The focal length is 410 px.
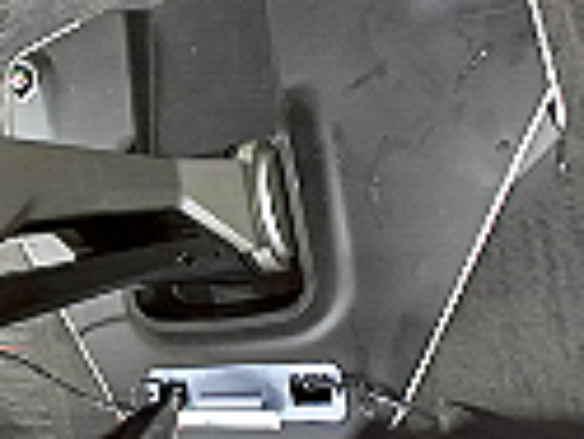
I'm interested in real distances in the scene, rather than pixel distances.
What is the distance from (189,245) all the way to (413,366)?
23.1 centimetres

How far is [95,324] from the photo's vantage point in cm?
47.8

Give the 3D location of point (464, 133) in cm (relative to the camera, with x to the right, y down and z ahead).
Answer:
(15.2, -7.7, 38.2)

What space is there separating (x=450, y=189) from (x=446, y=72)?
0.350 ft

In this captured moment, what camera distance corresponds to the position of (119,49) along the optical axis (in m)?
0.50

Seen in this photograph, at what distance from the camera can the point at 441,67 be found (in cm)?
39.0

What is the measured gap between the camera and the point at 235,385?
420mm

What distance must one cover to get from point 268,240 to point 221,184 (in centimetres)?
6.4

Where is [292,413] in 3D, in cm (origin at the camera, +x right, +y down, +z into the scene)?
(-0.1, 19.2, 40.3)

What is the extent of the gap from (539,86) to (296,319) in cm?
29.4

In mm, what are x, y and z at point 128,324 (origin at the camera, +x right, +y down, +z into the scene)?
(-194, 125, 464)

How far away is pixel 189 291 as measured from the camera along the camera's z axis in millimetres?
480

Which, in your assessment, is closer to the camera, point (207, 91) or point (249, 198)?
point (249, 198)

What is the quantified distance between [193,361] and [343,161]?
26.8cm

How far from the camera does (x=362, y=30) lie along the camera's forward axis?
1.349 ft

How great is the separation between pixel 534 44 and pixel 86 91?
0.49 meters

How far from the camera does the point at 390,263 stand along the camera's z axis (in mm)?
392

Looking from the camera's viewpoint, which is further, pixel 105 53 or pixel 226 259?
pixel 105 53

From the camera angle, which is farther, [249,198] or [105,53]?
[105,53]

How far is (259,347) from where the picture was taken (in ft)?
1.37

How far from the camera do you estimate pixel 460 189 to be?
381mm
